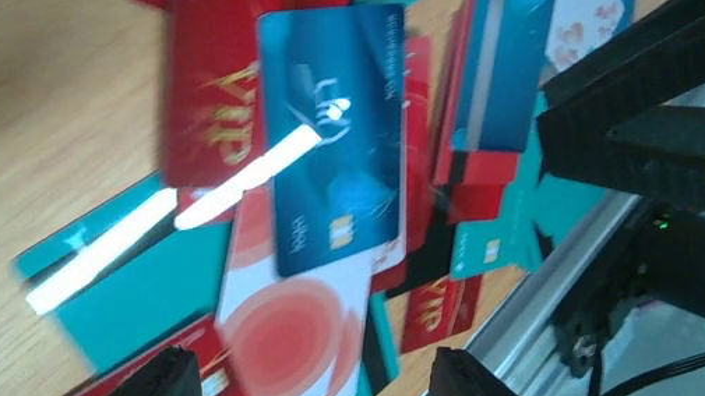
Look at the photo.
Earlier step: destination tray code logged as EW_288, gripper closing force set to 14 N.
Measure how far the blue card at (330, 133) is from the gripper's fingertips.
Approximately 94 mm

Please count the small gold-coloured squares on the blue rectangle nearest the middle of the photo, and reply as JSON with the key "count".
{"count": 1}

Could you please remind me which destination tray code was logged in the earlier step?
EW_288

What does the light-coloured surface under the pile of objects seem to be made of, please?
Wood or wood-look laminate

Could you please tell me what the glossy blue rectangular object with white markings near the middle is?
It is a plastic card, similar to a bank card.

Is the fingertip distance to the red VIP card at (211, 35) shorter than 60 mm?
No

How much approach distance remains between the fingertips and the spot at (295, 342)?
Approximately 81 mm

